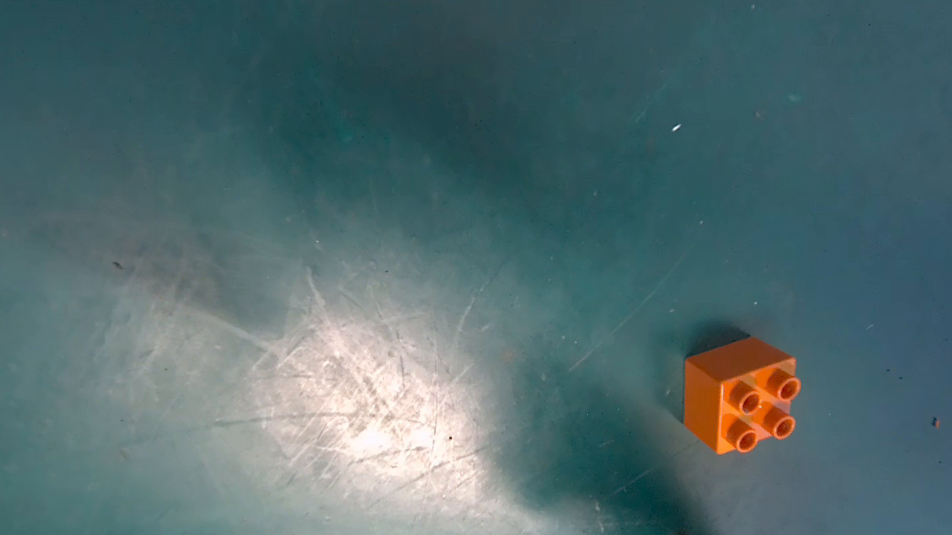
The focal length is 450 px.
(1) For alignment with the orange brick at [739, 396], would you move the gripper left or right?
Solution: right
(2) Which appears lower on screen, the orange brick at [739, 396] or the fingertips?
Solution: the fingertips
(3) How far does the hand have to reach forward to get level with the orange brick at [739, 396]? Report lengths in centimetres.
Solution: 6.2 cm
